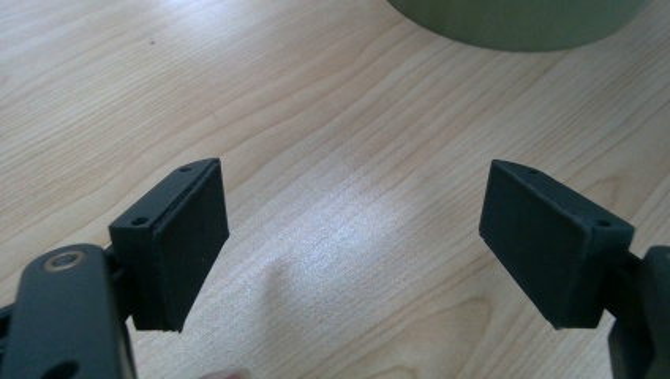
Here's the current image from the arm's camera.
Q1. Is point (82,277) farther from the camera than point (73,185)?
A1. No

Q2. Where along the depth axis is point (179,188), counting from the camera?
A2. 84 mm

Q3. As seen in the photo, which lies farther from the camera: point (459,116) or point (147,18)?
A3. Point (147,18)

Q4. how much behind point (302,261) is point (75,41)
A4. 62 mm

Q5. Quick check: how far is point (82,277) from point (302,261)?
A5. 80 mm

